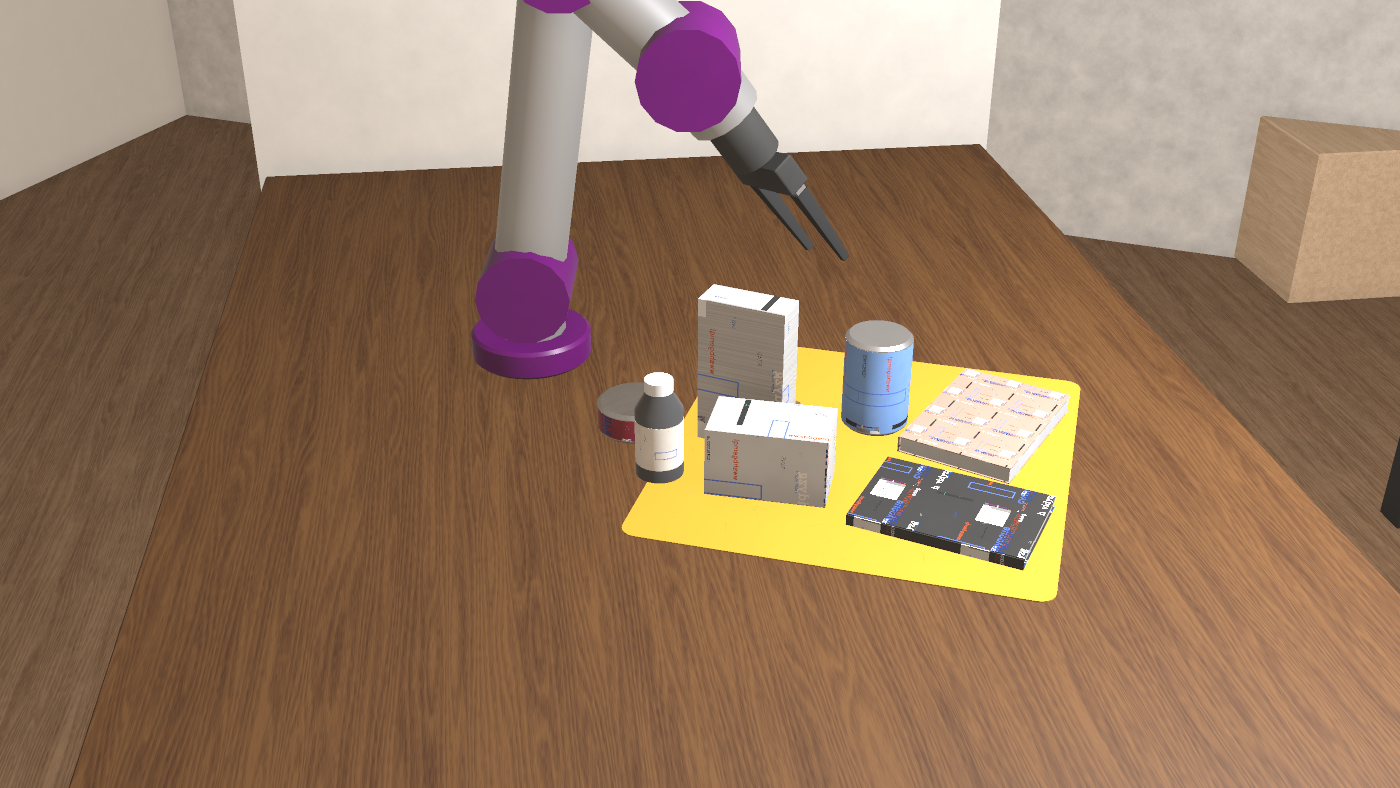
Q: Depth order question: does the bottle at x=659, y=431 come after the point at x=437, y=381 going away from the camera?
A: No
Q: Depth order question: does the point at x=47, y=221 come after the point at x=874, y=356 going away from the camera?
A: Yes
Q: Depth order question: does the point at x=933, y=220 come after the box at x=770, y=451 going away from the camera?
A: Yes
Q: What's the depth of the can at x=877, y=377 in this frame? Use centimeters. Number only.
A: 160
